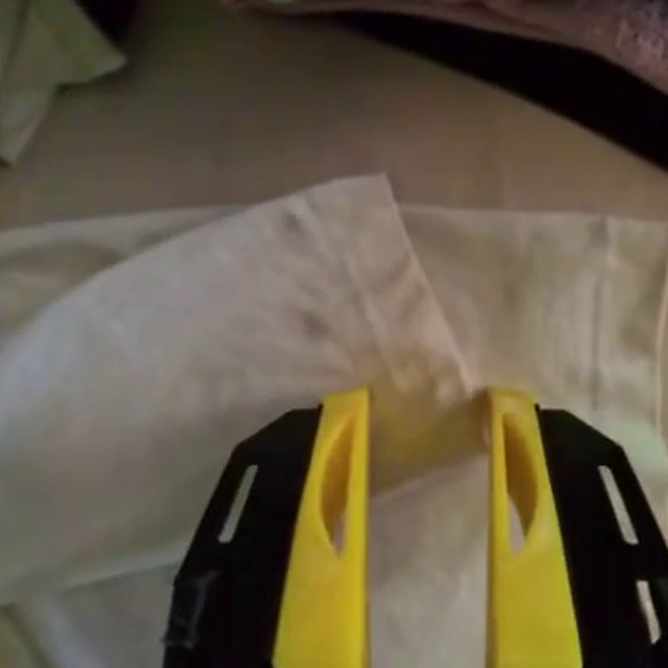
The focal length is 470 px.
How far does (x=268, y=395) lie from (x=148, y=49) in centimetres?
19.0

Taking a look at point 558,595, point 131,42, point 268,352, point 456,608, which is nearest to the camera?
point 558,595

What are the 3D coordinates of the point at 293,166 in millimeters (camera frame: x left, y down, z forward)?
(18, -68, 187)

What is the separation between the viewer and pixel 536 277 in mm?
161

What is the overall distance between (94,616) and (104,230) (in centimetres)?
17.3

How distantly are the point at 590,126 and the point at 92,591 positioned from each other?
11.48 inches

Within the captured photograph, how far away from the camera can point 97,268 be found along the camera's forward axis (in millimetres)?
201

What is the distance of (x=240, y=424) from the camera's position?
176 millimetres

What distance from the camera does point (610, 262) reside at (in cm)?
15.5

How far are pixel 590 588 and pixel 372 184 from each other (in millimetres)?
157

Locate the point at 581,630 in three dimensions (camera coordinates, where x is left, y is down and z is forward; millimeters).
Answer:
(-35, 43, 53)

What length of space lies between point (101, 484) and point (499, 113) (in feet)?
0.741

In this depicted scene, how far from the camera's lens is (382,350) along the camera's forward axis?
0.551 feet

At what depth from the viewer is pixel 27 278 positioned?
0.211 m

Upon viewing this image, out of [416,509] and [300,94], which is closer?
[416,509]

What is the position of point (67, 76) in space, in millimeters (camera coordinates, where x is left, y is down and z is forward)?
(134, -127, 198)

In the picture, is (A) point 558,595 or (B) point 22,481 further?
(B) point 22,481

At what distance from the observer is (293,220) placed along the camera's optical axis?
183 millimetres

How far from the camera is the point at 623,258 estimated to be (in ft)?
0.506

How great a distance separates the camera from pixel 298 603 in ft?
0.215

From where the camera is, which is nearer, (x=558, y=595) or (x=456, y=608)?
(x=558, y=595)

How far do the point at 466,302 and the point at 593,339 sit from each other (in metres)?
0.049

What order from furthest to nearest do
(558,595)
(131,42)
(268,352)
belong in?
(131,42), (268,352), (558,595)
